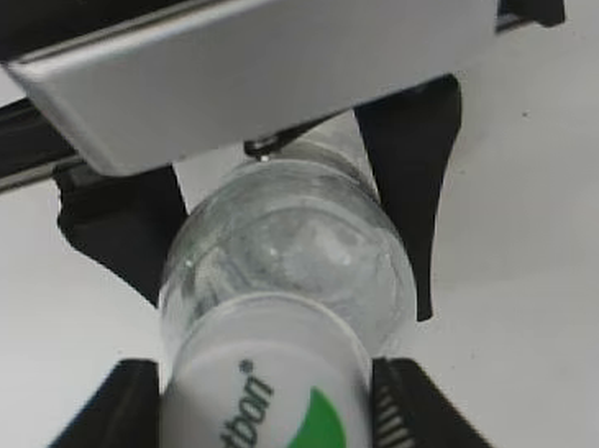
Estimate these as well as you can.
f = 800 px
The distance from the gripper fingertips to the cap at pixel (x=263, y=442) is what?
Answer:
0.5 cm
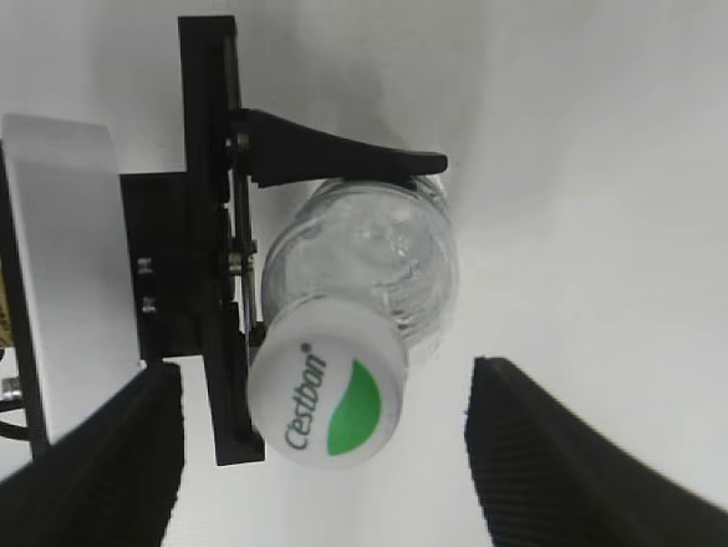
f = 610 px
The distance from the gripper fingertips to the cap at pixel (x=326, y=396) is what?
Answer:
0.4 cm
